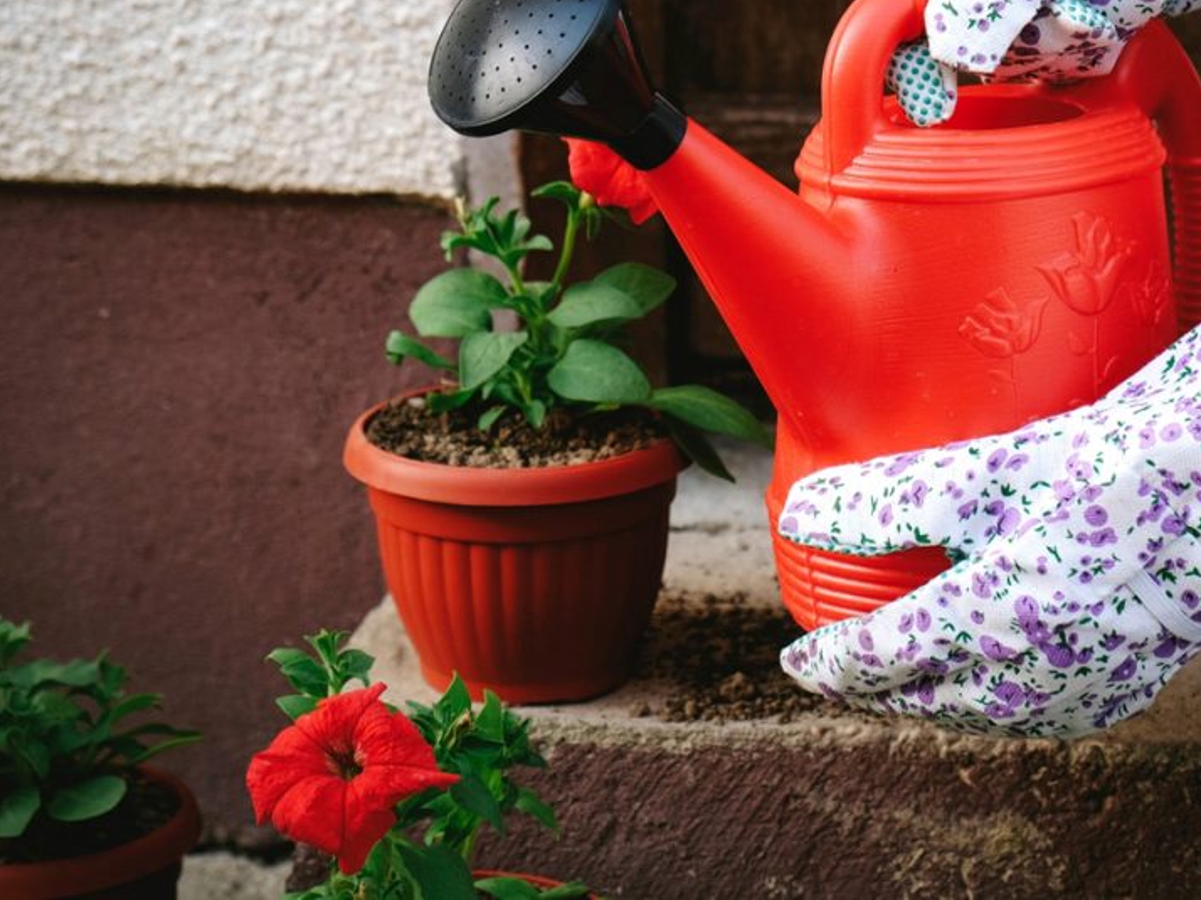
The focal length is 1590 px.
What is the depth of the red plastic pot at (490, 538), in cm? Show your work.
Opposite edges: (342, 461), (682, 461)
Real size ≈ 23.9 cm
Apparent size = 682 − 342 = 340 px
Depth = focal length × real size ÷ apparent size = 1590 × 23.9 ÷ 340 = 111.8 cm
